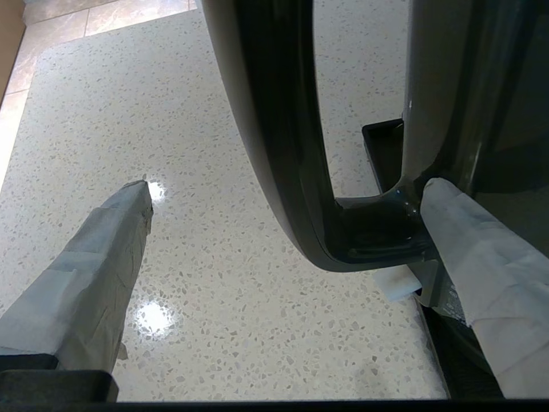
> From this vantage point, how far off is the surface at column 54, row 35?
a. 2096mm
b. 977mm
a. 2096mm
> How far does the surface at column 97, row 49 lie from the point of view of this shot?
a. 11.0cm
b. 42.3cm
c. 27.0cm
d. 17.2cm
b. 42.3cm
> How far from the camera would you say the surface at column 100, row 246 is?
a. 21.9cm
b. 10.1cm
b. 10.1cm
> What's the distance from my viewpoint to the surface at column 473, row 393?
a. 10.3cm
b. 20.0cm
b. 20.0cm
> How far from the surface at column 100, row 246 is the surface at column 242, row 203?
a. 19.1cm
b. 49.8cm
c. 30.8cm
a. 19.1cm
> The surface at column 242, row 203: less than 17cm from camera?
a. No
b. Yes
a. No
